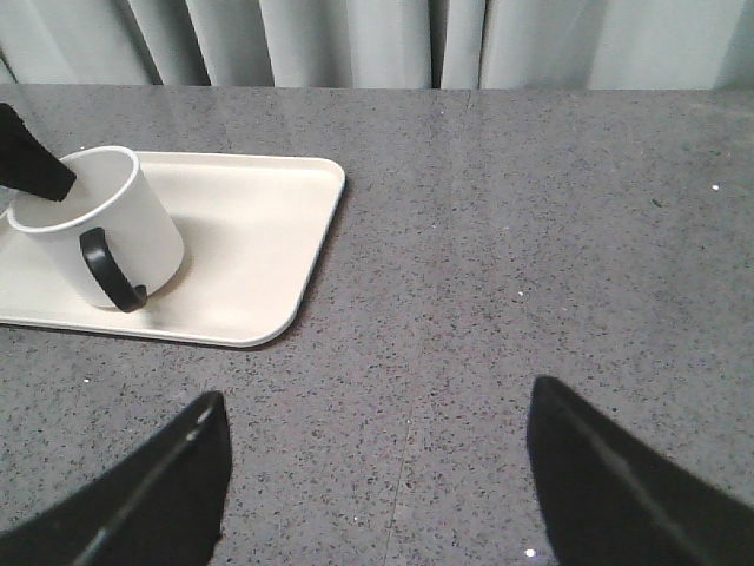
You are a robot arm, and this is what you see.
1. Describe the handle's position with the gripper's fingertips as the reference point: three values x, y, z in cm, camera axes x right, y down, z forward.
-16.2, -1.3, 26.4
2. Report the 3D vector pointing from the gripper's fingertips to the white mug. Axes: x right, y down, z forward. Units: cm.
-17.9, -5.4, 27.2
